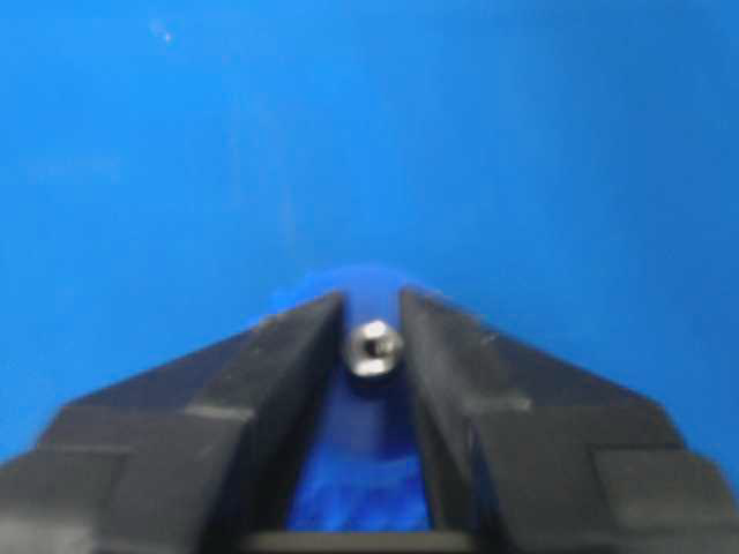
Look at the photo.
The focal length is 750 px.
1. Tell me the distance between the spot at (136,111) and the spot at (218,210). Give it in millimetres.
38
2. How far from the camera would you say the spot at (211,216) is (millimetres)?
207
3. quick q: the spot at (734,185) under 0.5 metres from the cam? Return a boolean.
True
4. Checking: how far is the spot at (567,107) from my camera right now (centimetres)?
22.0
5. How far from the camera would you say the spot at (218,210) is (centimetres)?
20.7
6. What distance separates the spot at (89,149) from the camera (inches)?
8.2
